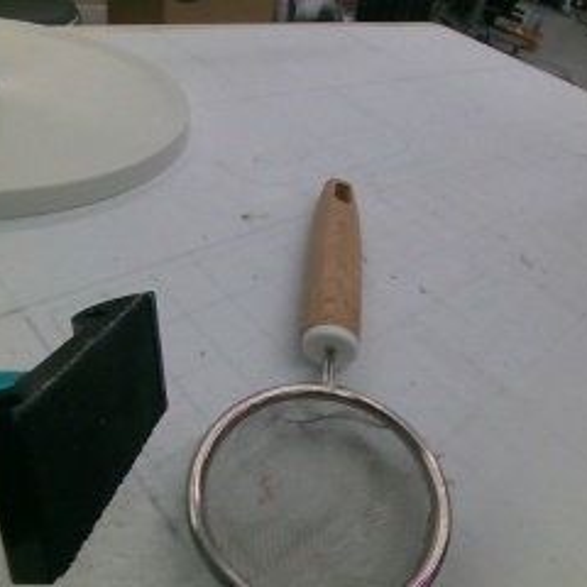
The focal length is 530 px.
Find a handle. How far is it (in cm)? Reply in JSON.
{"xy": [331, 316], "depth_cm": 18.6}
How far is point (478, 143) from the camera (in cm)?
39.9
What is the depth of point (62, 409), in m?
0.065
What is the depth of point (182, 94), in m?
0.317
